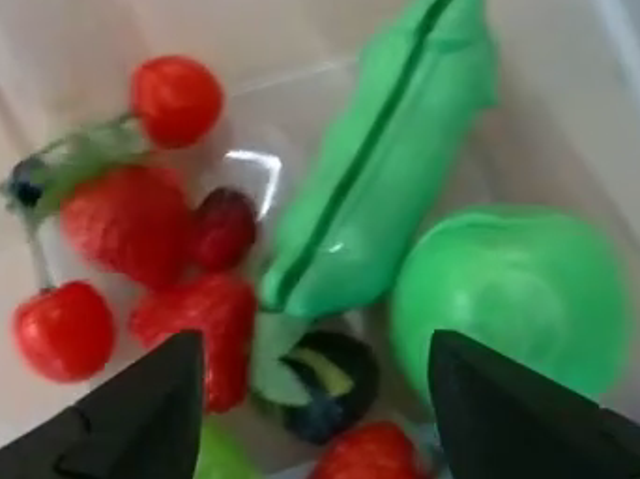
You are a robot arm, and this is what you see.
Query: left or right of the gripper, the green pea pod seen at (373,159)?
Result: right
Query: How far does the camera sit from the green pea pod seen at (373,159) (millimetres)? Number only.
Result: 137
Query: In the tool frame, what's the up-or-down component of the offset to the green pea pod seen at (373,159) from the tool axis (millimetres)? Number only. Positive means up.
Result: 29
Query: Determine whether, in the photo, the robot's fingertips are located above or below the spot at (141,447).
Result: above
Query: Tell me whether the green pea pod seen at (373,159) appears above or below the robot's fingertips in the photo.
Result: above
